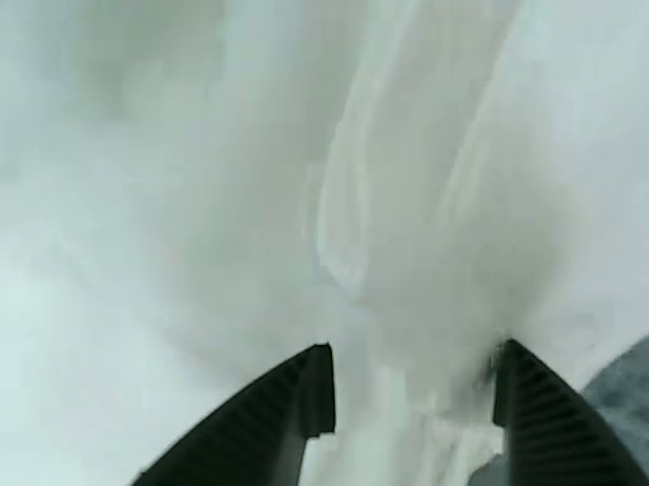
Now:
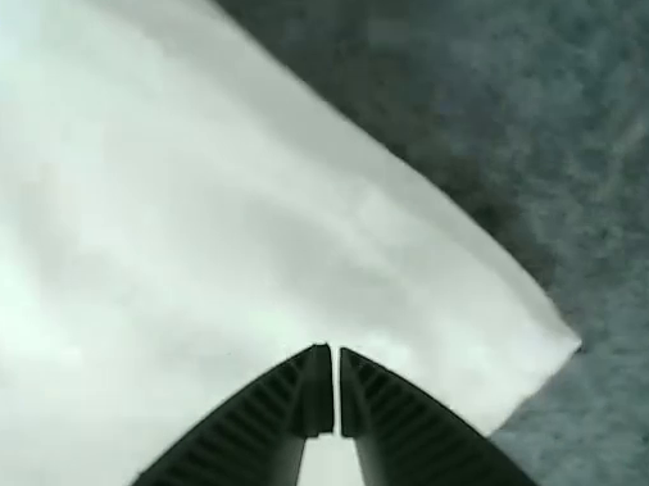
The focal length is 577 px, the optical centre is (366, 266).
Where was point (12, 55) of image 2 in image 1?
out of view
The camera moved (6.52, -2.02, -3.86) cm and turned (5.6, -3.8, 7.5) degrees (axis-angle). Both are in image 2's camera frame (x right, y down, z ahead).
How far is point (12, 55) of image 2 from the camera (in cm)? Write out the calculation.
In image 1: out of view, so can't triangulate
Estimated depth ≈ 13.7 cm
